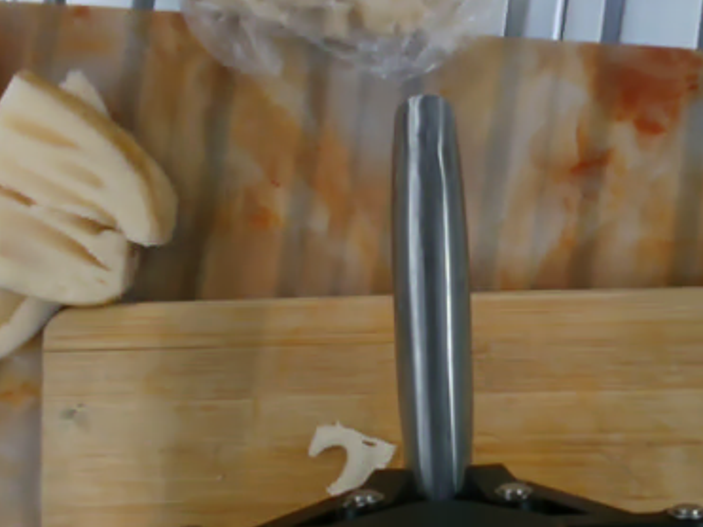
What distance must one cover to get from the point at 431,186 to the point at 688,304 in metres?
0.20

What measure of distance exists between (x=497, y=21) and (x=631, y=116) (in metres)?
0.07

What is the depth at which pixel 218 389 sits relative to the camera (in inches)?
13.71

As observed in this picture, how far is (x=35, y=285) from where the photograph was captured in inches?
13.46

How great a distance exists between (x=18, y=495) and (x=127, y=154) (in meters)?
0.15

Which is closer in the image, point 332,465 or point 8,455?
point 332,465

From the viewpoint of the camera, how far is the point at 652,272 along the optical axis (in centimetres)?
34.0

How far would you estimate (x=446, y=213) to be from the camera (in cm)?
16.1

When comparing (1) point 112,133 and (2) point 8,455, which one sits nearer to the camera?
(1) point 112,133

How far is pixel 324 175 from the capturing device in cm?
36.6

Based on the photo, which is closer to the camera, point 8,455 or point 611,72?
point 611,72

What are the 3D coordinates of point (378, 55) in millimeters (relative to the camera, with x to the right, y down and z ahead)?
(11, -87, 361)

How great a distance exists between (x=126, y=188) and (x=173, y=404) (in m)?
0.09

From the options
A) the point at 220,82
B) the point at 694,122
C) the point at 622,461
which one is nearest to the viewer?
the point at 622,461

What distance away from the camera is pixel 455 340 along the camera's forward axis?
0.16m

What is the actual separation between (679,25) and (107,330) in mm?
267

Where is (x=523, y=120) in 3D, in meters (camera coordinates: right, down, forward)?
(0.072, -0.060, 0.353)

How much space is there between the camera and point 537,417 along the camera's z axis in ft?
1.07

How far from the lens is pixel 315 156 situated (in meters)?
0.37

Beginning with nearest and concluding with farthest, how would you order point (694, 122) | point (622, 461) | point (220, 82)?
point (622, 461) < point (694, 122) < point (220, 82)

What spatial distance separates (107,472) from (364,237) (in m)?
0.14

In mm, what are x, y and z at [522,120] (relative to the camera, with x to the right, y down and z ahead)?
(71, -60, 354)

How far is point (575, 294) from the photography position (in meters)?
0.33
